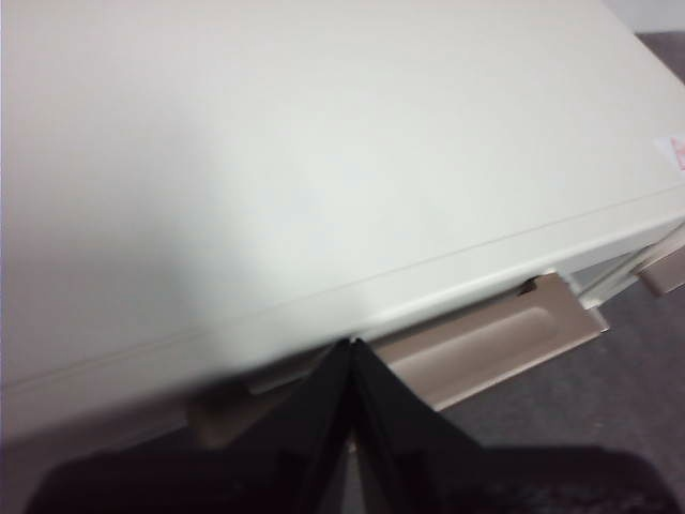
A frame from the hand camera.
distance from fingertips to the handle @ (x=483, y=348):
0.051 m
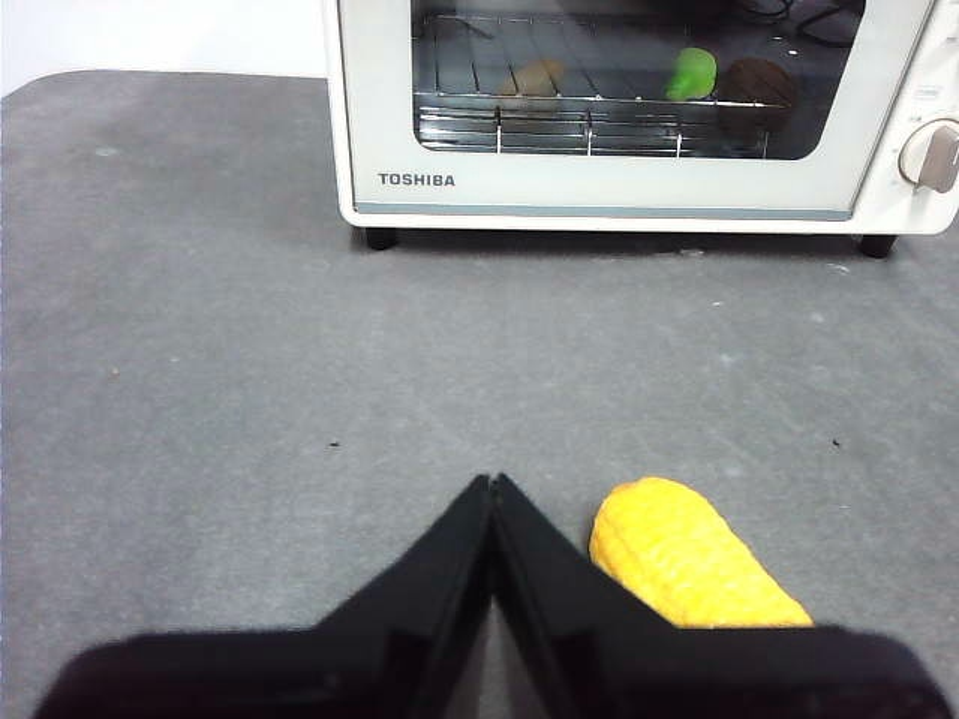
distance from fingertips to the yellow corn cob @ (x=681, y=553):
0.102 m
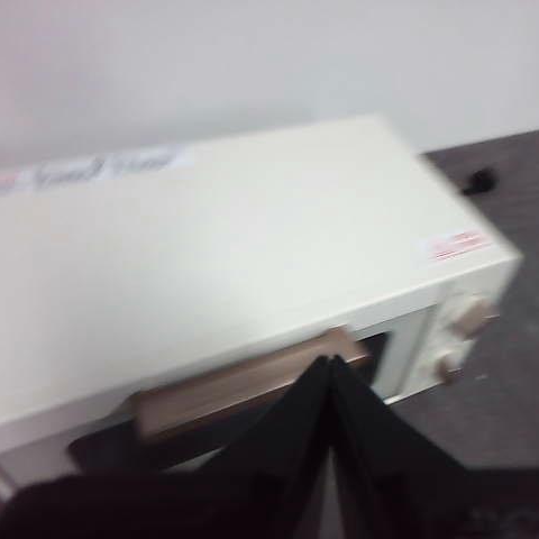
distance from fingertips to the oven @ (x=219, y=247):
0.240 m
